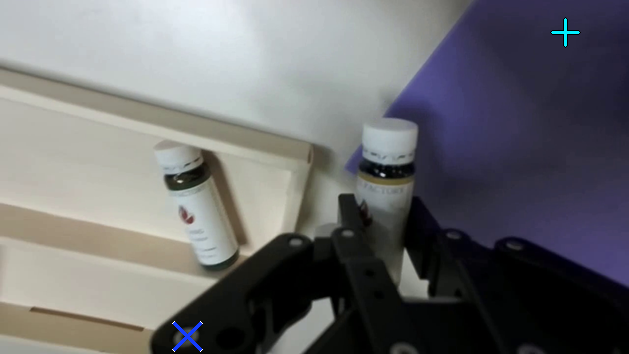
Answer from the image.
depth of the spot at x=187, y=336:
8.1 centimeters
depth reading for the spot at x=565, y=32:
16.7 centimeters
